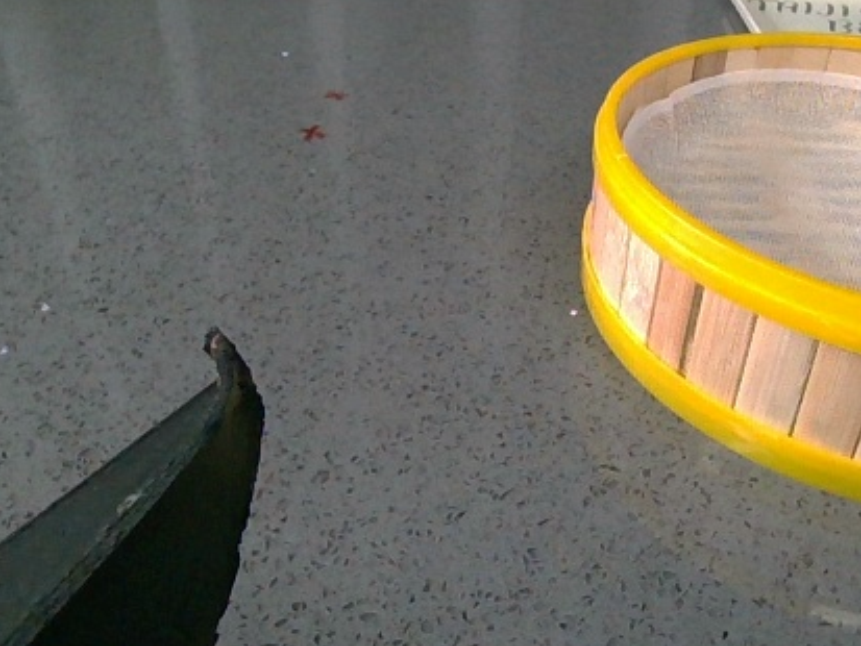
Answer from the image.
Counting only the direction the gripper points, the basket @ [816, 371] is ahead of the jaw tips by 0.100 m.
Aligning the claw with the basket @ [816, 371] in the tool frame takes 0.071 m to the right and 0.080 m down.
